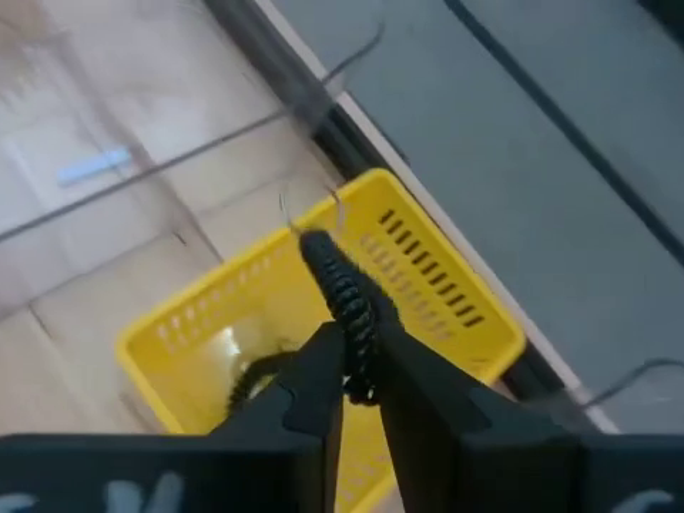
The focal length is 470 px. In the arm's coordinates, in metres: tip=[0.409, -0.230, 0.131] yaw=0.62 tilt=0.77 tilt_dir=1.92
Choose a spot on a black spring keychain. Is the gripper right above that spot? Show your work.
Black spring keychain: pixel (346, 308)
Spot straight below the gripper: (267, 395)
Error right in the image: about -0.003 m
Error up in the image: about 0.007 m
Image right, in the arm's axes = (cos(yaw), sin(yaw)) = (cos(0.62), sin(0.62)) = (0.814, 0.581)
Image up, in the arm's axes = (-sin(yaw), cos(yaw)) = (-0.581, 0.814)
Move = error right * image right + error up * image up = -0.003 * (0.814, 0.581) + 0.007 * (-0.581, 0.814) = (-0.007, 0.004) m
Target = tip + move = (0.409, -0.230) + (-0.007, 0.004) = (0.402, -0.226) m
Distance to move = sqrt((-0.007)^2 + 0.004^2) = 0.008 m
Lined up (within 0.02 m)? 0.008 < 0.02, so yes
